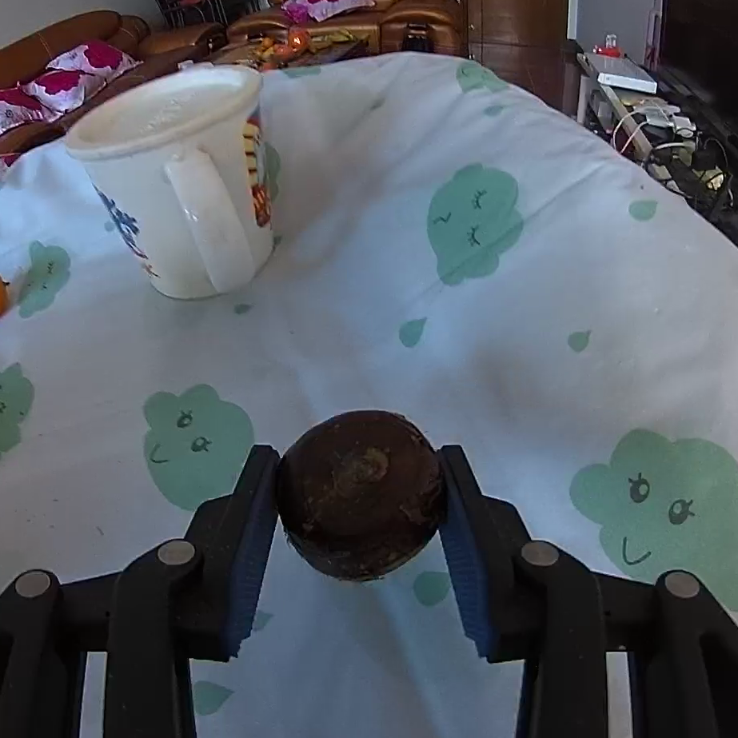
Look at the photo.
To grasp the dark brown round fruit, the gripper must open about 1.6 in.
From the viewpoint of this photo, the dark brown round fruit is 4.0 in away.
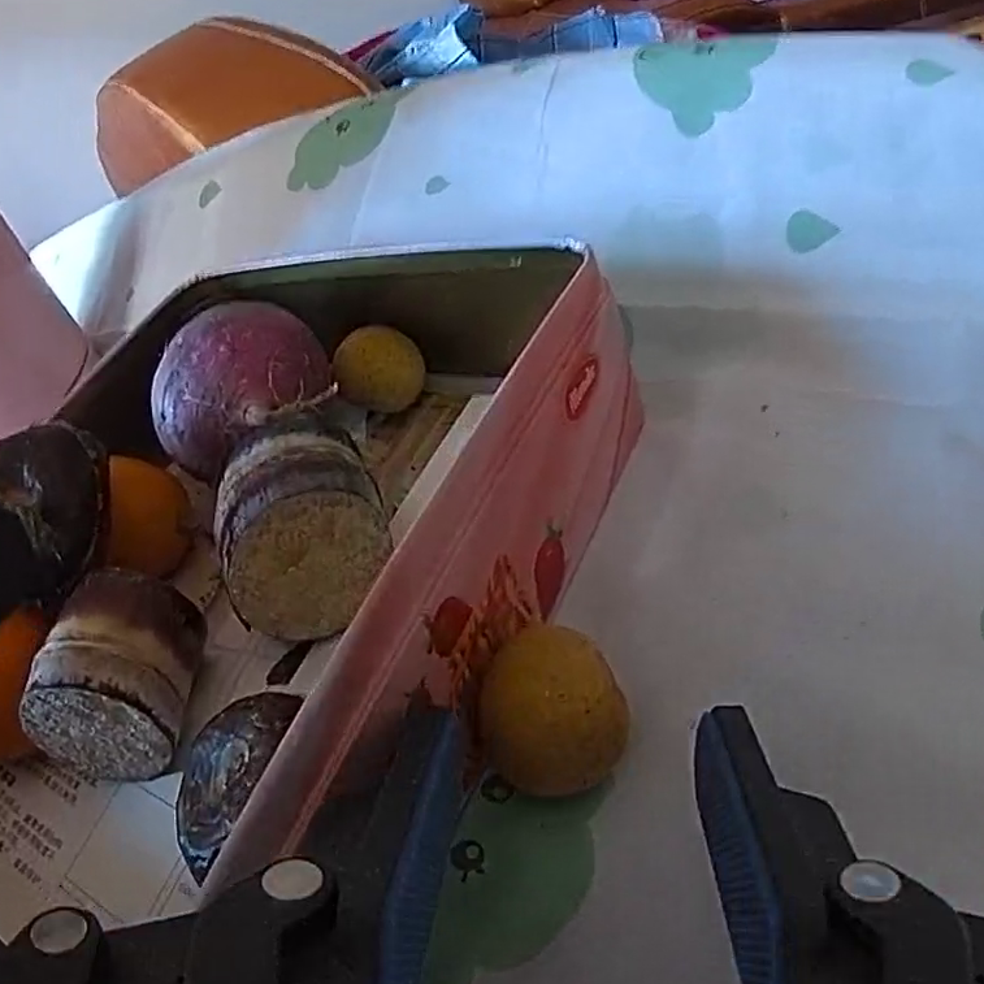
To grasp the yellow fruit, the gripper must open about 1.0 in.
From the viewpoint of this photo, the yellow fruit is 5.0 in away.
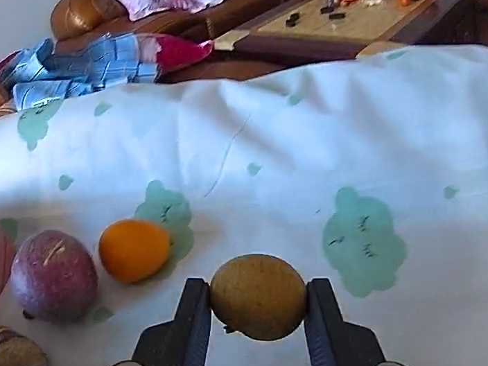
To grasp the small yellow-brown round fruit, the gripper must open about 1.0 in.
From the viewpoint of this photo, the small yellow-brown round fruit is 4.3 in away.
